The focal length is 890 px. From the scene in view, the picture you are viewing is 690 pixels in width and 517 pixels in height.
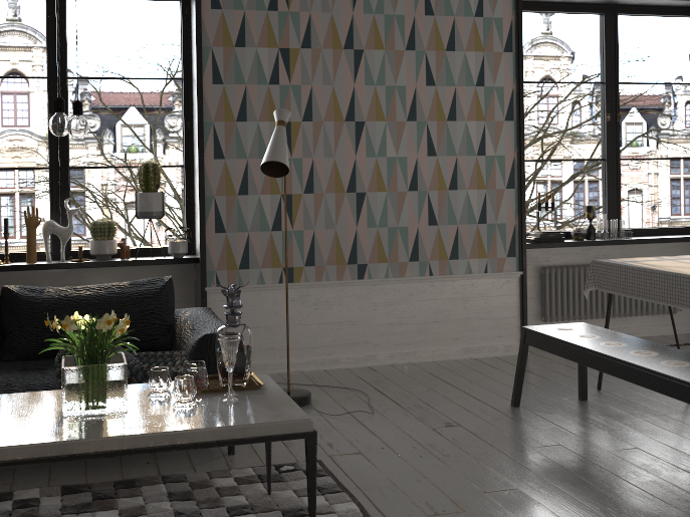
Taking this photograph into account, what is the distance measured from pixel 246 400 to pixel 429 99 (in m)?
3.47

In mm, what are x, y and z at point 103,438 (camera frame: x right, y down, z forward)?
(-759, 563, 2826)

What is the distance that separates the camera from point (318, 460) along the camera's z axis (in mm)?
4148

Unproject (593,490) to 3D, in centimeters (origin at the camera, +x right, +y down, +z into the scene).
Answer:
(102, 95, 380)

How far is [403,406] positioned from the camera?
5.13 meters

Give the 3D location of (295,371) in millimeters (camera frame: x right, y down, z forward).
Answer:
(-332, 755, 6026)

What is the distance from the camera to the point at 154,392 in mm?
3401

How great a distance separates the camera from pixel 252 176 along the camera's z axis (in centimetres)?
586

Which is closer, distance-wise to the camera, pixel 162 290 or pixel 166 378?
pixel 166 378

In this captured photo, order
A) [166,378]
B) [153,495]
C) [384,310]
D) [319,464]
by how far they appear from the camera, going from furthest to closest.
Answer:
1. [384,310]
2. [319,464]
3. [153,495]
4. [166,378]

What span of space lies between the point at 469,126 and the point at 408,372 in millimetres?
1777

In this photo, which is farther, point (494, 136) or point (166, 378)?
point (494, 136)

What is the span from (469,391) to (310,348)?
1.17 meters

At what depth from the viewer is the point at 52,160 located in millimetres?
5661

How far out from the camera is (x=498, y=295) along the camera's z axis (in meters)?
6.46

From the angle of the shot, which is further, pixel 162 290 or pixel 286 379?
pixel 286 379

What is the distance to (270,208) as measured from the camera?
5.92 metres

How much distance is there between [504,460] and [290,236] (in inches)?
92.4

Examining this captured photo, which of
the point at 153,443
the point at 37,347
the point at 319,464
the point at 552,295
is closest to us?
the point at 153,443

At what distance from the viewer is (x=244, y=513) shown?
11.6 ft

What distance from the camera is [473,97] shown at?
20.6 ft

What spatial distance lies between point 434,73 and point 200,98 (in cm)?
166

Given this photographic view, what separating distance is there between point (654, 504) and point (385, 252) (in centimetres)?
289
